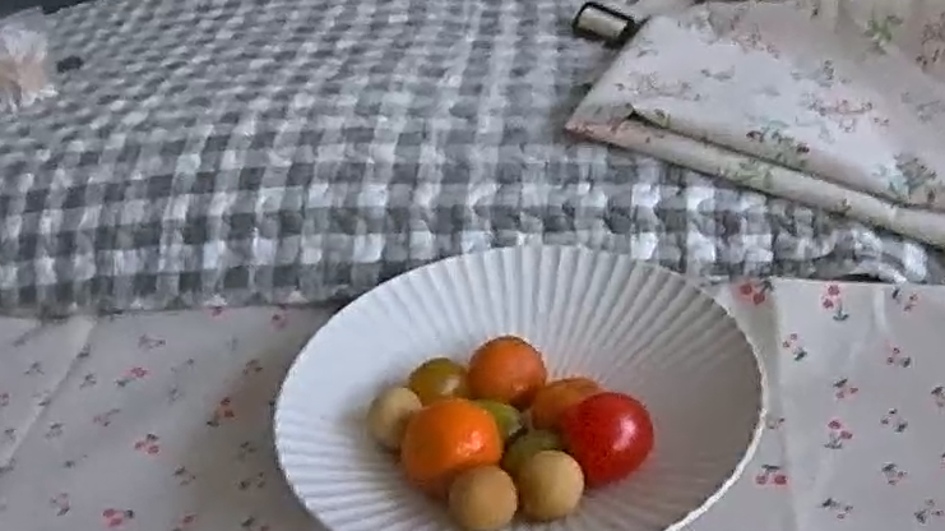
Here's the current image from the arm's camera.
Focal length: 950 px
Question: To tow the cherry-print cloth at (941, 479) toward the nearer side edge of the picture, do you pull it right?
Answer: yes

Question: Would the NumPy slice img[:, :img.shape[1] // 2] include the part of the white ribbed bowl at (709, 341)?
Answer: no

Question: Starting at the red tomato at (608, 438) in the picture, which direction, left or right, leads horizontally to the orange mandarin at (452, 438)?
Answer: left

